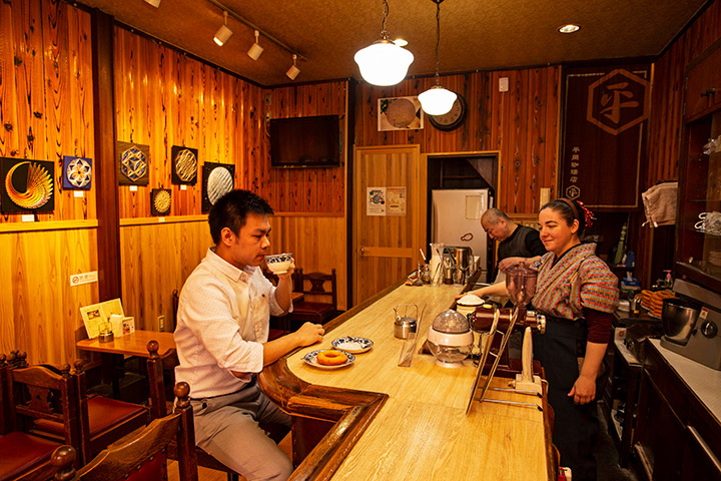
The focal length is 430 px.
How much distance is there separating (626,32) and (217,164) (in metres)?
4.41

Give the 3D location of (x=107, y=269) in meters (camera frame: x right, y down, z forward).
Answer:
(-2.15, 0.24, 3.65)

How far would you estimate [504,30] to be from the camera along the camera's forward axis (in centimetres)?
404

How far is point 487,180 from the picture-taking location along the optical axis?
6320mm

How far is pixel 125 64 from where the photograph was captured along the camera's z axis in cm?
382

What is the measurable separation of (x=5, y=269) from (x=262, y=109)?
379 cm

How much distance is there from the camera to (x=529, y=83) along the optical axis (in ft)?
16.8

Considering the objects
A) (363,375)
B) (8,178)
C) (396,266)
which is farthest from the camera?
(396,266)

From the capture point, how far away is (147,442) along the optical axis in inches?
43.3

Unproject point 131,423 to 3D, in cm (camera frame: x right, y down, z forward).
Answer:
(-121, 97, 228)

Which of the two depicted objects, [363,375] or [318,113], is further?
[318,113]

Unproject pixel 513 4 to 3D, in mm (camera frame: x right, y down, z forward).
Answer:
(1247, -1926, 3508)

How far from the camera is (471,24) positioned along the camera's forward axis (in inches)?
154

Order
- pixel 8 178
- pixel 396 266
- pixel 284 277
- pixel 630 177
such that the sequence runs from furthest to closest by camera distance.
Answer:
pixel 396 266, pixel 630 177, pixel 8 178, pixel 284 277

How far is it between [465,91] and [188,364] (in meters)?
4.70

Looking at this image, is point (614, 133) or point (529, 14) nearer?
point (529, 14)

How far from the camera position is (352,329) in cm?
209

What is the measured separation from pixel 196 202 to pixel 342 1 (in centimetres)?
258

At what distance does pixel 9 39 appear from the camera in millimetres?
2977

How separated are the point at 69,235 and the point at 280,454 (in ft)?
9.13

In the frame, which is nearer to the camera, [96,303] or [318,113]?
[96,303]

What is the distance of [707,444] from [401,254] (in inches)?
164

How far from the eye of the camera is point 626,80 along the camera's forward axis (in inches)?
189
